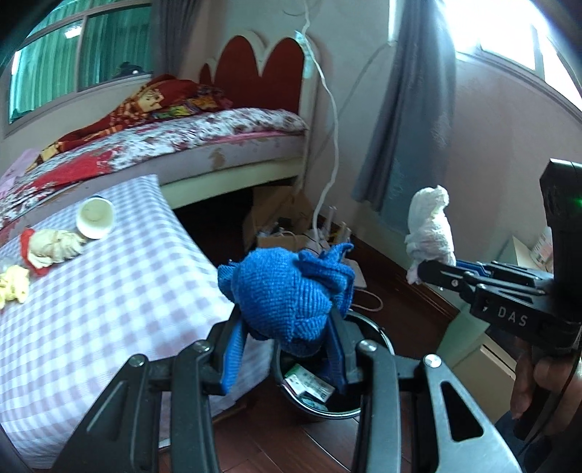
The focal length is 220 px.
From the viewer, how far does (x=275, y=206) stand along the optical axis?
1050 millimetres

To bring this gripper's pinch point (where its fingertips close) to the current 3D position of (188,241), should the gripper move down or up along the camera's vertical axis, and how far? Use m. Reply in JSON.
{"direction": "up", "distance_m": 0.046}

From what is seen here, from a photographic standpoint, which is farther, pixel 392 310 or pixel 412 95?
pixel 392 310

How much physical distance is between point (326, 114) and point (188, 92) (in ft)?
2.997

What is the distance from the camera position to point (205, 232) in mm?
1028

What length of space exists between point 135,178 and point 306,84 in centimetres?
78.8

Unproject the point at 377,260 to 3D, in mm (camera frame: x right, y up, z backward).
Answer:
(402, -50, -903)

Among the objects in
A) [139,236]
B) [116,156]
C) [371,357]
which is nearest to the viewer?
[371,357]

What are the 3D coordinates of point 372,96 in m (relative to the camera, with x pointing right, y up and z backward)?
(0.333, 0.571, -0.648)

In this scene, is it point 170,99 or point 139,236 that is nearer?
point 139,236

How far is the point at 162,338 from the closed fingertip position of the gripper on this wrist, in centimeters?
13.0

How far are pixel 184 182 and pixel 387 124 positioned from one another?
668 millimetres

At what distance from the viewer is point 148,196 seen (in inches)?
15.38

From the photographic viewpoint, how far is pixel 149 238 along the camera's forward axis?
0.286m

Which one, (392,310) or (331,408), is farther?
(392,310)

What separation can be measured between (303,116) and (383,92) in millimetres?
381

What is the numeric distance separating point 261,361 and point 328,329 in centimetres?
21.9

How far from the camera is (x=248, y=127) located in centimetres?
74.1

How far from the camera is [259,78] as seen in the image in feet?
3.132

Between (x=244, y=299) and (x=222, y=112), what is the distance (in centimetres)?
84.5

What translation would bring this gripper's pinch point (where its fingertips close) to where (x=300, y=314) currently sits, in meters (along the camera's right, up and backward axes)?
(0.007, 0.007, 0.041)

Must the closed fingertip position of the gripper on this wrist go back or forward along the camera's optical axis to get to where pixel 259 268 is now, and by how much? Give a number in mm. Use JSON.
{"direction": "back", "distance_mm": 32}

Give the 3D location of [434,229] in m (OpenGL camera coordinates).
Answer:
(0.106, 0.014, -0.132)

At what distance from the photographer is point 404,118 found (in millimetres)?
475

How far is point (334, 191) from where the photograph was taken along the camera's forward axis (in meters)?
0.977

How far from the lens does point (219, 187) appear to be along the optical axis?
2.561 feet

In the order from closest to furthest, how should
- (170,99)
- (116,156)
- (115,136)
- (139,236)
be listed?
(139,236) → (116,156) → (115,136) → (170,99)
